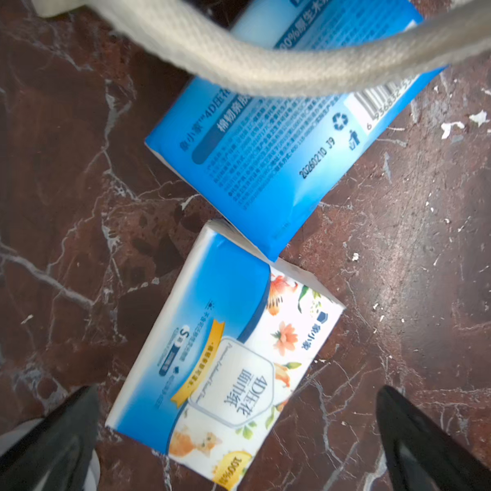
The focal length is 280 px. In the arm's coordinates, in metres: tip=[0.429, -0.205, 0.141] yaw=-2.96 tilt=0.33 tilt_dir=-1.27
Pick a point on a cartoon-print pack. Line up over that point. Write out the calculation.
Cartoon-print pack: at (224, 373)
Going straight down, the gripper lands at: (244, 328)
Gap right in the image: about -0.012 m
Gap up in the image: about -0.026 m
Image right, in the arm's axes = (cos(yaw), sin(yaw)) = (cos(-2.96), sin(-2.96)) = (-0.984, -0.181)
Image up, in the arm's axes = (-sin(yaw), cos(yaw)) = (0.181, -0.984)
Move = gap right * image right + gap up * image up = -0.012 * (-0.984, -0.181) + (-0.026) * (0.181, -0.984) = (0.007, 0.028) m
Target = tip + move = (0.429, -0.205) + (0.007, 0.028) = (0.436, -0.177) m
Length of the move = sqrt(0.007^2 + 0.028^2) = 0.029 m
Lined up already (within 0.02 m)? 0.029 >= 0.02, so no
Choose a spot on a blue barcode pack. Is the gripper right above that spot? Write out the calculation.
Blue barcode pack: at (275, 148)
Going straight down, the gripper lands at: (244, 328)
Gap right in the image: about 0.014 m
Gap up in the image: about 0.088 m
Image right, in the arm's axes = (cos(yaw), sin(yaw)) = (cos(-2.96), sin(-2.96)) = (-0.984, -0.181)
Image up, in the arm's axes = (-sin(yaw), cos(yaw)) = (0.181, -0.984)
Move = gap right * image right + gap up * image up = 0.014 * (-0.984, -0.181) + 0.088 * (0.181, -0.984) = (0.002, -0.089) m
Target = tip + move = (0.429, -0.205) + (0.002, -0.089) = (0.431, -0.294) m
Length of the move = sqrt(0.002^2 + (-0.089)^2) = 0.089 m
Lined up (within 0.02 m)? 0.089 >= 0.02, so no
